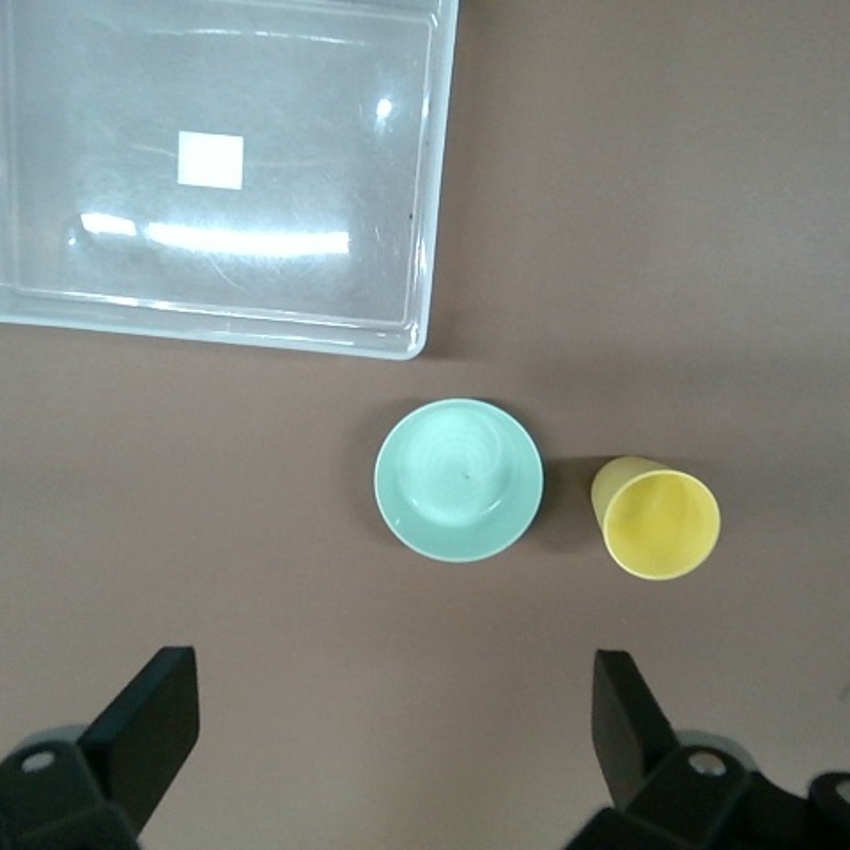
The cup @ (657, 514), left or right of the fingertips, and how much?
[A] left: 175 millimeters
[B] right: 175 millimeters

B

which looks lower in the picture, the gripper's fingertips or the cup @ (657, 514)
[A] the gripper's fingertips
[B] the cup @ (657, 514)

A

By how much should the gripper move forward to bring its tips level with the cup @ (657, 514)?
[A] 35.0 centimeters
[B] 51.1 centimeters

A

